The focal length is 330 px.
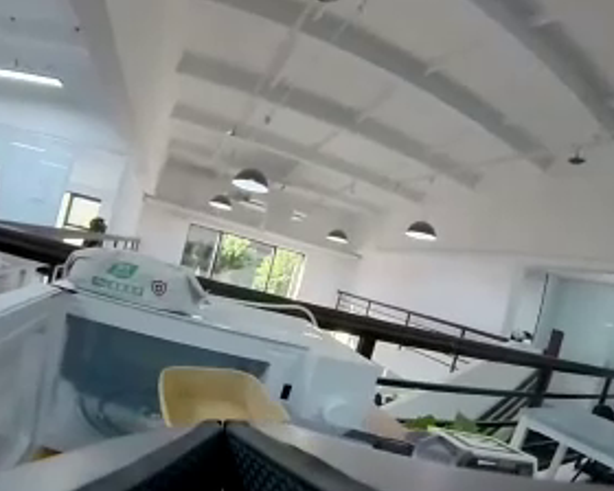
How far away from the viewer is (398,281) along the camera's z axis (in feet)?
20.740

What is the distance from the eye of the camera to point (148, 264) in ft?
1.242

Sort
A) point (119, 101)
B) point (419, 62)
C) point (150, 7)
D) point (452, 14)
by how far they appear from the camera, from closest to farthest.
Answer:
point (150, 7) → point (119, 101) → point (452, 14) → point (419, 62)

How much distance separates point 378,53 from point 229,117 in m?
2.431

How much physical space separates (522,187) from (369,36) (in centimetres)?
355.1

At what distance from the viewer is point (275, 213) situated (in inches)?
234.11

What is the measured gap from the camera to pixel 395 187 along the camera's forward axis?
5.950 metres

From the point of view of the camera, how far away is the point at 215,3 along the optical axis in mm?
2883

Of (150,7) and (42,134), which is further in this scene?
(42,134)

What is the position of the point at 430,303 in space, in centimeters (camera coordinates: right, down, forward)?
(219.8, 99.4, 587.7)

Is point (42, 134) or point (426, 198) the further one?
point (426, 198)

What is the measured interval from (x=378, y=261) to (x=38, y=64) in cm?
646.1

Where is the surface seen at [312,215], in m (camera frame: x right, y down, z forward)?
(0.110, -0.548, 6.215)

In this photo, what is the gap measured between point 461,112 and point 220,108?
10.705ft

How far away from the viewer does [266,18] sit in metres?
3.067

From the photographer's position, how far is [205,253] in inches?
212.35

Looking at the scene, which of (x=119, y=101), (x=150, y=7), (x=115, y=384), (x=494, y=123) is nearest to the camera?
(x=115, y=384)

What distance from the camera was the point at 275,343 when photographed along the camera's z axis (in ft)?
1.395

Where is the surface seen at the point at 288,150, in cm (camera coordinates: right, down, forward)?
(-26.4, -152.9, 526.3)

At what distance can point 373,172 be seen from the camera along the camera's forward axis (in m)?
5.804

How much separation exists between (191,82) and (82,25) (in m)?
2.882

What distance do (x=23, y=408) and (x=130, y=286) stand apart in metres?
0.200

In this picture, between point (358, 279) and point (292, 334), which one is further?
point (358, 279)
